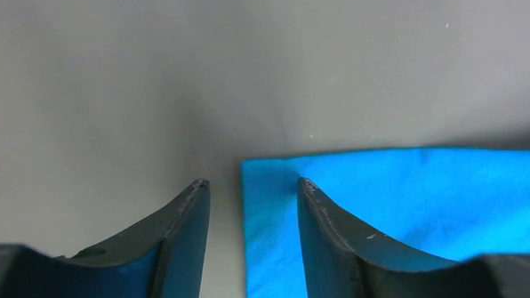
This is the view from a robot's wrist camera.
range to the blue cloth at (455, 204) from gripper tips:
10.2 cm.
